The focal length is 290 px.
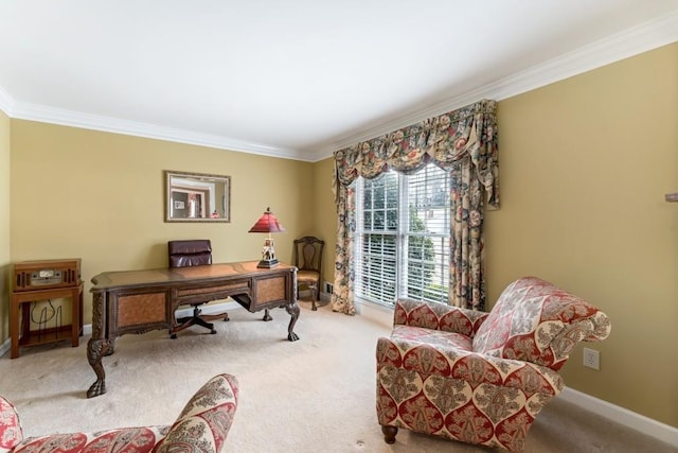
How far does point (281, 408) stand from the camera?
195 centimetres

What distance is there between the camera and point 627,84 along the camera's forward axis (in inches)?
71.8

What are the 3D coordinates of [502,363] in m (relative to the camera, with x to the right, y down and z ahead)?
(0.81, 0.67, 1.41)

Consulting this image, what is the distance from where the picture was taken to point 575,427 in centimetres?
179

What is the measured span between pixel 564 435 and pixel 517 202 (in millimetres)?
1586

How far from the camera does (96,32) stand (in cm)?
181

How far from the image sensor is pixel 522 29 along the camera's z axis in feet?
5.79

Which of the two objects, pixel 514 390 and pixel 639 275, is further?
pixel 639 275

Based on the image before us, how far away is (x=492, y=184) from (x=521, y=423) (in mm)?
1714

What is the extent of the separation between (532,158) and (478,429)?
6.36 feet

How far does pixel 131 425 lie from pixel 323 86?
9.30 ft

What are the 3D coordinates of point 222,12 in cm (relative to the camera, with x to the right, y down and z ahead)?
(-66, -122, 163)

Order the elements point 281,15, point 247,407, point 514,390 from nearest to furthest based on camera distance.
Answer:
point 514,390 → point 281,15 → point 247,407

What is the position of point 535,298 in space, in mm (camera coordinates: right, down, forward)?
(1076, 394, 1564)

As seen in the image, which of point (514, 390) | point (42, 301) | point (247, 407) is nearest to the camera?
point (514, 390)

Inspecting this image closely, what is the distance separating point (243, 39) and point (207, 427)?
82.9 inches

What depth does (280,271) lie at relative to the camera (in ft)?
9.72

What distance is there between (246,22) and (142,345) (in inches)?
121

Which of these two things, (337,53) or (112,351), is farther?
(112,351)

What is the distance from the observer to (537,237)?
2.23m

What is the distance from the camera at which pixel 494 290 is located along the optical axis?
2498 millimetres

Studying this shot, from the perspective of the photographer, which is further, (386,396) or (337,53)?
(337,53)

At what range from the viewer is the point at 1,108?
8.82ft
